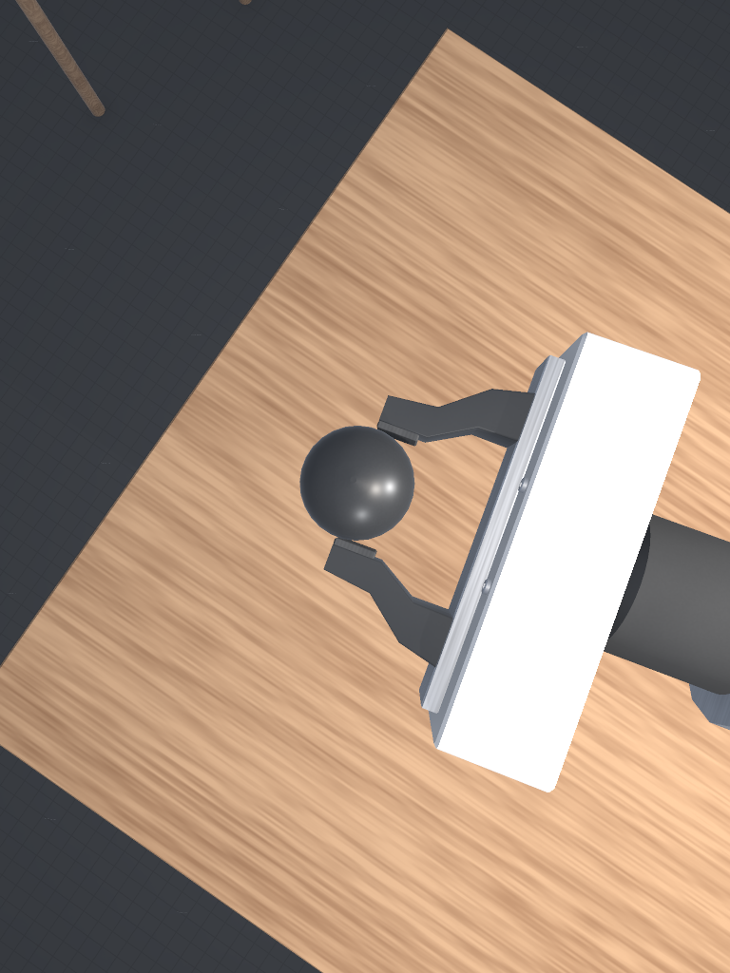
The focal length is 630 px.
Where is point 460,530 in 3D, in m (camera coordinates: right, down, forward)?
(0.078, 0.036, 0.508)

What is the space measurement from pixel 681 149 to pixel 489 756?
145.7cm

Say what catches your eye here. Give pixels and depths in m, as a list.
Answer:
- ball (356,483): 0.198 m

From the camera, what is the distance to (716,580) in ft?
0.62

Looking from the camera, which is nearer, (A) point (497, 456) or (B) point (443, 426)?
(B) point (443, 426)

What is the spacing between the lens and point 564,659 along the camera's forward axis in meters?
0.19

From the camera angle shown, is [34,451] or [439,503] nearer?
[439,503]

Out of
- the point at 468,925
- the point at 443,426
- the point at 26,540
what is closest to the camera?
the point at 443,426

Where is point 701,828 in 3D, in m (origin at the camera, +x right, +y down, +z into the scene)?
(0.267, 0.272, 0.497)

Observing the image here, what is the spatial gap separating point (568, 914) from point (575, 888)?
20mm

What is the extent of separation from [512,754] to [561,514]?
74 mm

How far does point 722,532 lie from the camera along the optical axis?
0.51 meters

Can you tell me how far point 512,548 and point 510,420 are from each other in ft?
0.14

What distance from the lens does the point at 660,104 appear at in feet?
4.18

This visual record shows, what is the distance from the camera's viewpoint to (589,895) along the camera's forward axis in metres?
0.49

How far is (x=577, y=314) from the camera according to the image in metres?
0.52

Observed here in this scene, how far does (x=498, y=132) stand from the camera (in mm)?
523

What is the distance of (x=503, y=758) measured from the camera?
7.38 inches
